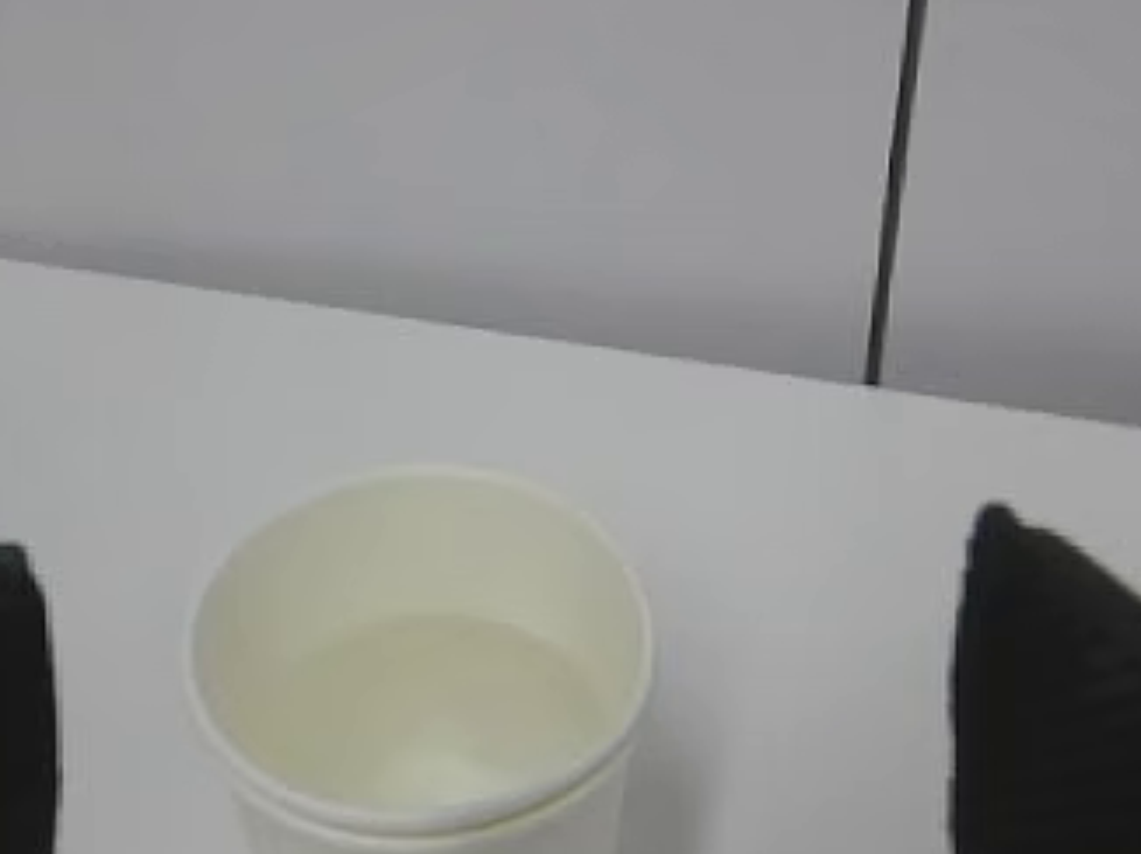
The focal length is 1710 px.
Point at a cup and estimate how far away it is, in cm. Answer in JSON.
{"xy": [421, 649], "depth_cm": 31.1}
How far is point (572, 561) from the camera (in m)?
0.290
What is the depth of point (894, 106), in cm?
42.3
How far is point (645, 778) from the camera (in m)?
0.351
